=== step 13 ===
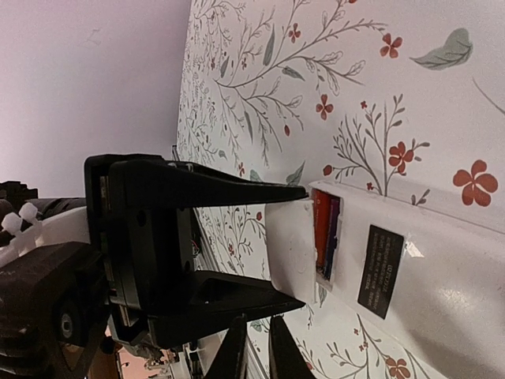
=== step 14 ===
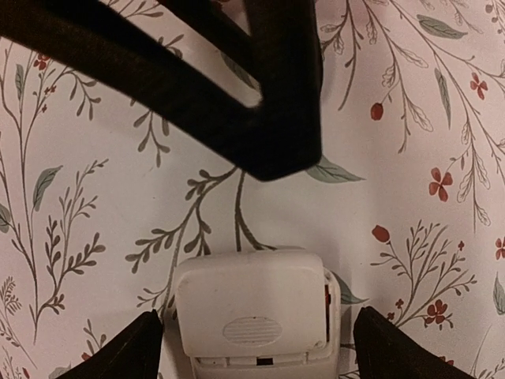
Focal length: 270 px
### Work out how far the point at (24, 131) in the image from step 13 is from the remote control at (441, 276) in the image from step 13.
29.8 inches

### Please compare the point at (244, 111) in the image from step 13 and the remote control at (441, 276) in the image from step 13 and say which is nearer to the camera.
the remote control at (441, 276) in the image from step 13

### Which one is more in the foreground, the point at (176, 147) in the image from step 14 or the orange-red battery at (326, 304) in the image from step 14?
the orange-red battery at (326, 304) in the image from step 14

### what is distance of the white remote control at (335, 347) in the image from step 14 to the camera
3.1 inches

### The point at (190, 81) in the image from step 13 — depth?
18.0 inches

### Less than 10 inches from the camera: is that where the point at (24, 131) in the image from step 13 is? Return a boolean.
false

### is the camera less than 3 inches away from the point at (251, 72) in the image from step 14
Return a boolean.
false

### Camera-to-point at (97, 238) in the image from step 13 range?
4.4 inches

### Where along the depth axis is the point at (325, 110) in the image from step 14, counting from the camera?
4.0 inches

